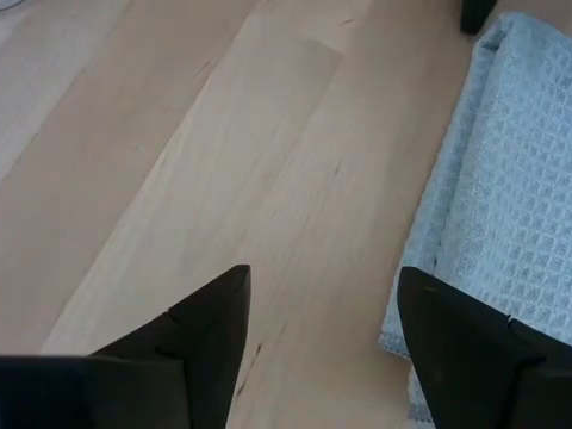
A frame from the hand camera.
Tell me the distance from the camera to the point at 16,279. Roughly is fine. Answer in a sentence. I'd estimate 15 cm.
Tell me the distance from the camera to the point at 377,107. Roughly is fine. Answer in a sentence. I'd estimate 17 cm.
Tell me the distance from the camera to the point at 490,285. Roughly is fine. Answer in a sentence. I'd estimate 15 cm.
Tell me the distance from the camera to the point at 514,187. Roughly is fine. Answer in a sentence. I'd estimate 16 cm.
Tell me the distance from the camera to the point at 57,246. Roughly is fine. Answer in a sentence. I'd estimate 15 cm.
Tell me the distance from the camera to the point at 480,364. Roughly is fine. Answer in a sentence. I'd estimate 7 cm.
